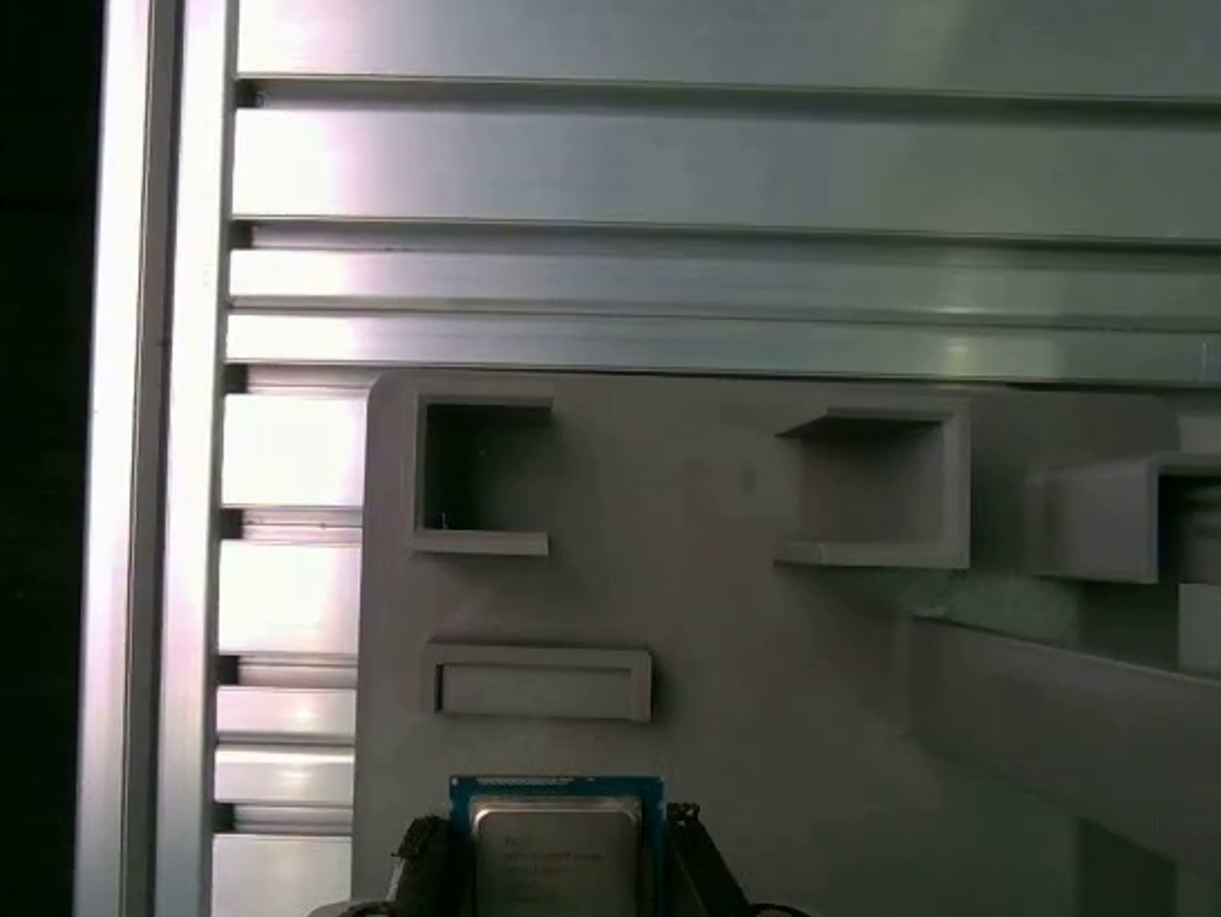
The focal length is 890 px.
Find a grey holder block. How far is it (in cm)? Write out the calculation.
Location: (1139, 517)
Edge pixels: (1124, 459), (1124, 580)
Span in pixels = 580 - 459 = 121 px
Real span ≈ 2.8 cm
Depth = focal length × real span / span in pixels = 890 × 2.8 / 121 = 20.6 cm
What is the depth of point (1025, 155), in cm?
24.3
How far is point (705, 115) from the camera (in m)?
0.246
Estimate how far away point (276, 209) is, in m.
0.244
